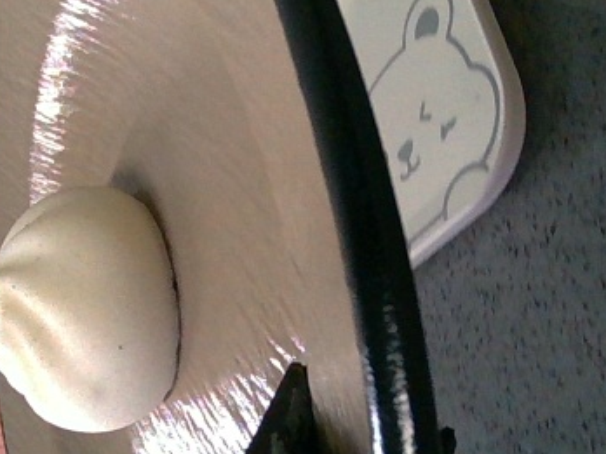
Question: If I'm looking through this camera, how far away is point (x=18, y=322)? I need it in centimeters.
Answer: Depth: 15.2 centimeters.

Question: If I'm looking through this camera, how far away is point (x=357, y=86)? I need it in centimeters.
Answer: Depth: 6.2 centimeters.

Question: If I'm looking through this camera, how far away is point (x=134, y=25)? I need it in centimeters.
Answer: Depth: 15.4 centimeters.

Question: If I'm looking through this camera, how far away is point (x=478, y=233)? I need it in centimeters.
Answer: Depth: 24.7 centimeters.

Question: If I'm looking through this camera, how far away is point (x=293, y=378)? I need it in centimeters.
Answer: Depth: 9.0 centimeters.

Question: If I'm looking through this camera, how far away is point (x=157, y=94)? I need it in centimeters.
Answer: Depth: 15.5 centimeters.

